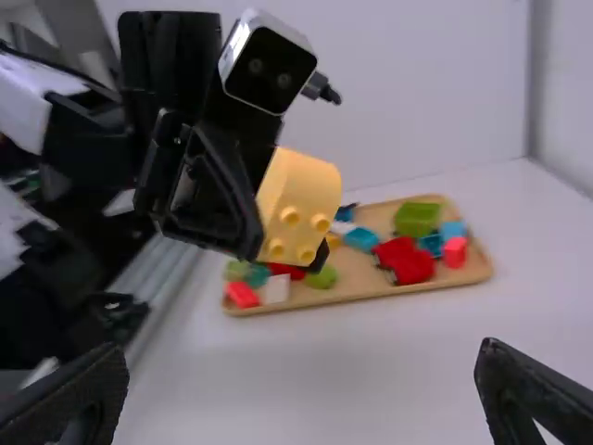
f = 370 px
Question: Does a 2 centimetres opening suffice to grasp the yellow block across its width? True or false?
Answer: False

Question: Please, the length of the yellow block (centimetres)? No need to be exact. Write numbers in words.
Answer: Five centimetres

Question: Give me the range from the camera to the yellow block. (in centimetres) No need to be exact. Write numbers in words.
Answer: Sixteen centimetres

